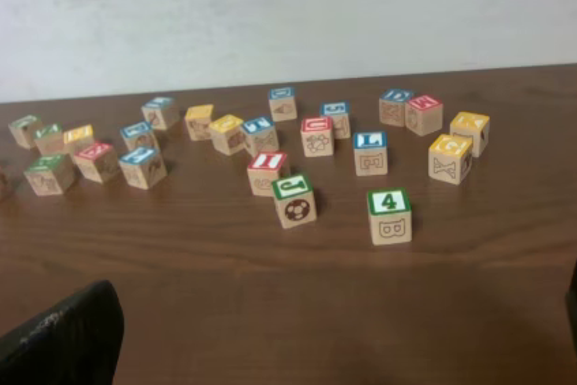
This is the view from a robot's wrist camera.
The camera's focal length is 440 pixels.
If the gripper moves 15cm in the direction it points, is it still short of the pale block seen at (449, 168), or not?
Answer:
yes
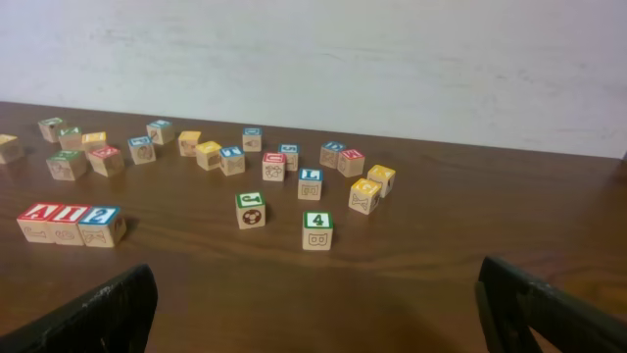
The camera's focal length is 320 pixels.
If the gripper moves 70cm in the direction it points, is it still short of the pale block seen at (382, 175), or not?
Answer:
no
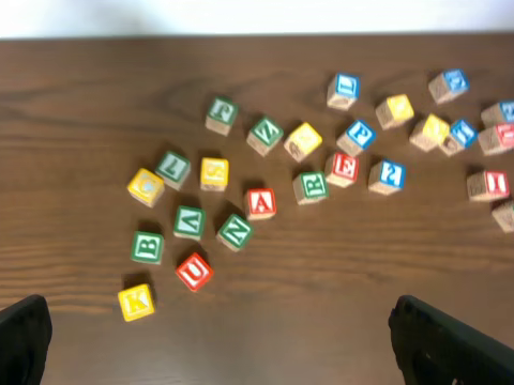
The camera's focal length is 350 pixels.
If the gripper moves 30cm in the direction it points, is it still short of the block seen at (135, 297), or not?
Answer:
no
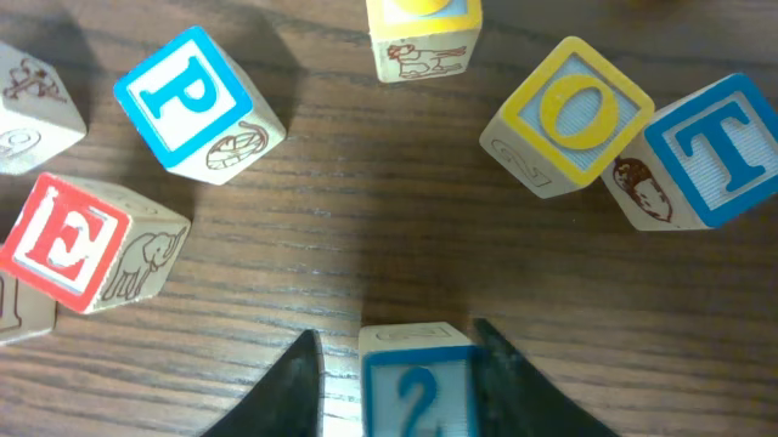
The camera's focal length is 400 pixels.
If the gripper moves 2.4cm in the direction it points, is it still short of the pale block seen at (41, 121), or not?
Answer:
yes
